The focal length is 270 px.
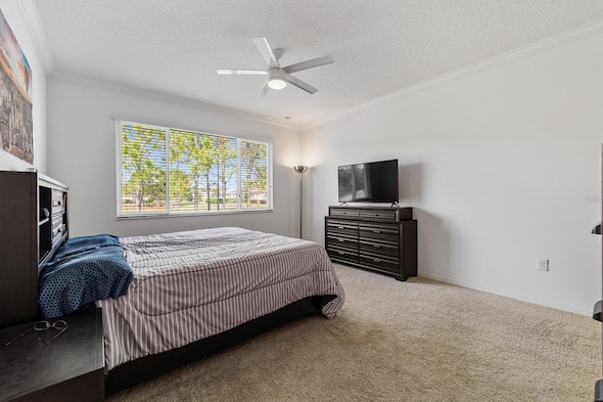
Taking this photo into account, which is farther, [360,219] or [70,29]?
[360,219]

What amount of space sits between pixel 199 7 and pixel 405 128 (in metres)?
3.04

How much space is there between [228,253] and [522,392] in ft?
6.87

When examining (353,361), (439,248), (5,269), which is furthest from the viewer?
(439,248)

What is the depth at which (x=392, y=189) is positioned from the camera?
12.8 ft

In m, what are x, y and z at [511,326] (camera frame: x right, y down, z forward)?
(1.83, 1.10, 2.38)

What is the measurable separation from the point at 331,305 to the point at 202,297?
1.26m

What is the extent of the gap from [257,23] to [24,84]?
1971 mm

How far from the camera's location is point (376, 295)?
3126 mm

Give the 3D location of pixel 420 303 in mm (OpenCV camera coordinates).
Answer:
(1274, 1097, 2901)

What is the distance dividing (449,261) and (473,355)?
1.78 m

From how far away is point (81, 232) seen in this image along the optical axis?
10.8 ft

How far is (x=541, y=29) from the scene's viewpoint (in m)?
2.53

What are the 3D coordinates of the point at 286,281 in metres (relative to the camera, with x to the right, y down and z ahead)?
(-0.13, 0.68, 2.23)

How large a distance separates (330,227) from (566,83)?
3287mm

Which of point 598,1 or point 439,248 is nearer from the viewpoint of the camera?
point 598,1

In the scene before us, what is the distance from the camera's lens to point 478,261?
130 inches

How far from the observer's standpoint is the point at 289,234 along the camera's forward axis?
5506 millimetres

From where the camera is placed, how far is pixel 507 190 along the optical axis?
3.06 meters

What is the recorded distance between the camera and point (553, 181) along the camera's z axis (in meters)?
2.75

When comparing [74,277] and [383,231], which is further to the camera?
[383,231]

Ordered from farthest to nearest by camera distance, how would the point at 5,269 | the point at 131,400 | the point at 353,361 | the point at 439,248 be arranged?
the point at 439,248, the point at 353,361, the point at 131,400, the point at 5,269

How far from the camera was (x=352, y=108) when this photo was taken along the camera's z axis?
4683 mm
